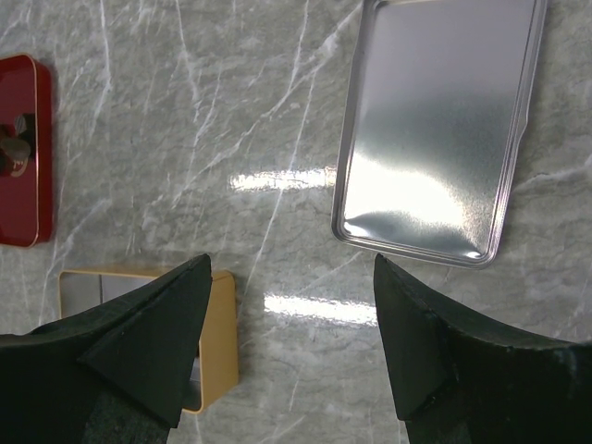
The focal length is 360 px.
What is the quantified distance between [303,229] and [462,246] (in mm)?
124

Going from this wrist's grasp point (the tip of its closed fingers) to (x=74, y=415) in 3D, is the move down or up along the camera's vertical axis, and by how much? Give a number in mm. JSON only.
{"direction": "down", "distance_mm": 17}

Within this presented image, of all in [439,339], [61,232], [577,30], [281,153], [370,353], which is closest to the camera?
[439,339]

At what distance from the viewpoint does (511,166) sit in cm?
24.0

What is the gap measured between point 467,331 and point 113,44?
1.511 ft

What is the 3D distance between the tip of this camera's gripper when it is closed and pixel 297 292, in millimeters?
171

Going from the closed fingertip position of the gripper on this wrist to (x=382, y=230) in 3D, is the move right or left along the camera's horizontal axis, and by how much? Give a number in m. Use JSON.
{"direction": "right", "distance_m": 0.066}

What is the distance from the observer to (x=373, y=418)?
0.290m

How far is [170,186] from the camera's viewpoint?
371 mm

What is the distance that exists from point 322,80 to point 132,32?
0.233m

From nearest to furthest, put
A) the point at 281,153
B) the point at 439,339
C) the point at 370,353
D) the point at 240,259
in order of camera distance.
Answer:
the point at 439,339
the point at 370,353
the point at 281,153
the point at 240,259

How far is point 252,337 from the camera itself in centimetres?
33.6

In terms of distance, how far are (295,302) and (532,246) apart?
0.184 metres

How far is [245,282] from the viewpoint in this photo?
33.6 cm

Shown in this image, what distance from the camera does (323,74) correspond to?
0.972 feet

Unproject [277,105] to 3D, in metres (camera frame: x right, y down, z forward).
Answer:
(-0.023, -0.099, 0.315)

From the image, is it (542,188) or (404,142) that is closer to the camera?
(542,188)

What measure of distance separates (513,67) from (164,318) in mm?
258

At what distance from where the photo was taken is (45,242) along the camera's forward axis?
18.34 inches

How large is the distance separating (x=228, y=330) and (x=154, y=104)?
0.242 meters

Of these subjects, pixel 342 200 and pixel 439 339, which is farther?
pixel 342 200

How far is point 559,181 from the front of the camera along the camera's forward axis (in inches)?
9.10

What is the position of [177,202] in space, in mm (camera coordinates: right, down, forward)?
(-128, -18, 368)

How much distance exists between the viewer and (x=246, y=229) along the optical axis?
0.333 metres

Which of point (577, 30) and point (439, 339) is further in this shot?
point (577, 30)

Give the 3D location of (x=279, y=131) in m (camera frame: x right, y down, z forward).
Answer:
(-0.020, -0.076, 0.315)

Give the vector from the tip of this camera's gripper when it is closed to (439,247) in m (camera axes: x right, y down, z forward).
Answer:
(0.104, 0.001, 0.113)
